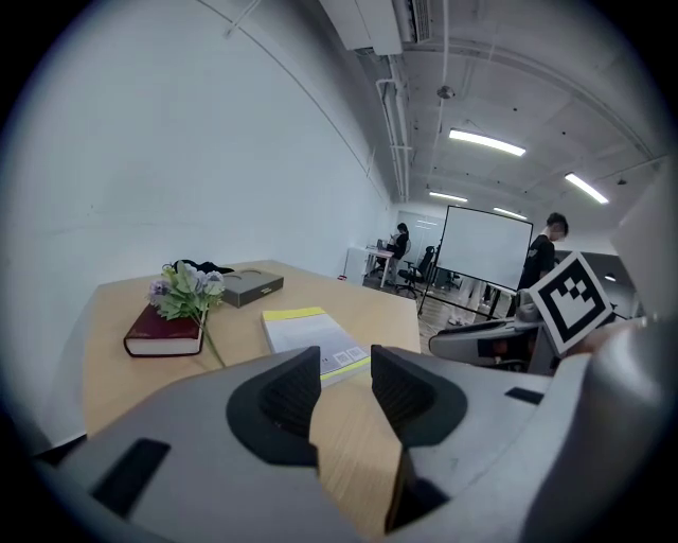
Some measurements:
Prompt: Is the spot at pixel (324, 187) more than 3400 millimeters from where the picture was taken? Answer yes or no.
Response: No.

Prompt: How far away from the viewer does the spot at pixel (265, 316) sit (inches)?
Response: Approx. 15.4 inches.

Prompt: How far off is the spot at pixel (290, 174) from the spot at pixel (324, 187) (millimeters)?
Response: Approx. 528 millimeters.

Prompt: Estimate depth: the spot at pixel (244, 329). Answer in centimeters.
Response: Approx. 34.3 centimeters.

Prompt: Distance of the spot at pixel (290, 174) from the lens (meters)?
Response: Approx. 1.087 meters.

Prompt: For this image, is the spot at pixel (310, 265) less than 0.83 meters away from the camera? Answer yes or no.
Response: No.

